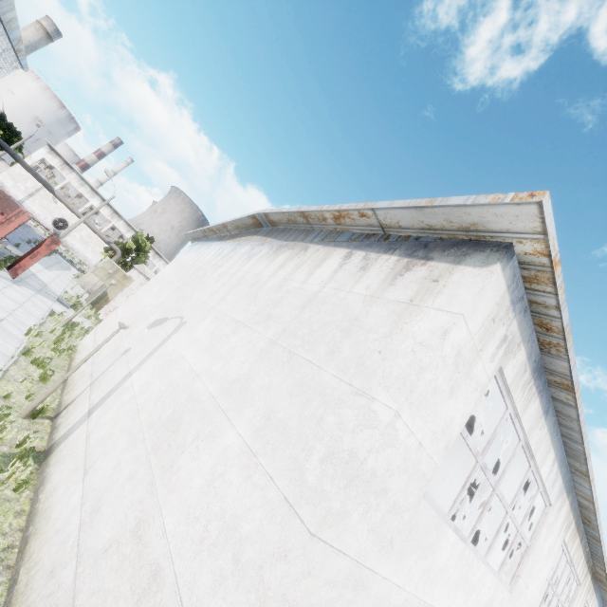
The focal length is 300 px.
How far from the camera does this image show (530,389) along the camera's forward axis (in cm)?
508

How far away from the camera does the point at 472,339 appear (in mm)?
3740

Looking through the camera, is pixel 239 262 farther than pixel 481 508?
Yes

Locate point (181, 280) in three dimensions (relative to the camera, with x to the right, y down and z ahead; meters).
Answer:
(-4.98, -0.95, 12.40)

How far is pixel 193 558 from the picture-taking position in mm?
3209

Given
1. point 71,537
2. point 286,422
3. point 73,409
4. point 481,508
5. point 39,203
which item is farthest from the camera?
point 39,203

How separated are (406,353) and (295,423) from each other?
160cm

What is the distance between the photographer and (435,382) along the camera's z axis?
3.45 m

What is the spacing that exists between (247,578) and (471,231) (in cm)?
477

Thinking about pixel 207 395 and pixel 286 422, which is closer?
pixel 286 422

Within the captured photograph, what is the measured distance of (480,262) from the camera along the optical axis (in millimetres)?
3949

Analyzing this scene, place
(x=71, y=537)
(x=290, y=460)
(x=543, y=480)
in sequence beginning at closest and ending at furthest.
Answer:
(x=290, y=460) < (x=71, y=537) < (x=543, y=480)

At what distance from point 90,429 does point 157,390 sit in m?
2.13

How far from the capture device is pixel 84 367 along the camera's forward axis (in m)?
11.1

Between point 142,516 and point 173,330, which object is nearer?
point 142,516

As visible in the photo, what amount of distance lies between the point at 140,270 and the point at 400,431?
30048 mm

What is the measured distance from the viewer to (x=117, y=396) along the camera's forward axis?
7465mm

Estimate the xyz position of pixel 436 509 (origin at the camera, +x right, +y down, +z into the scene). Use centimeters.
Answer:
(180, 278, 409)

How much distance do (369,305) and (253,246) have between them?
21.3 feet

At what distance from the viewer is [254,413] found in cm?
428

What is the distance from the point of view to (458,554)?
4582mm

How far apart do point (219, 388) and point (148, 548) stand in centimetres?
221

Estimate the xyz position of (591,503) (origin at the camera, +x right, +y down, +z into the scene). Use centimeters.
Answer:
(738, 512, 779)
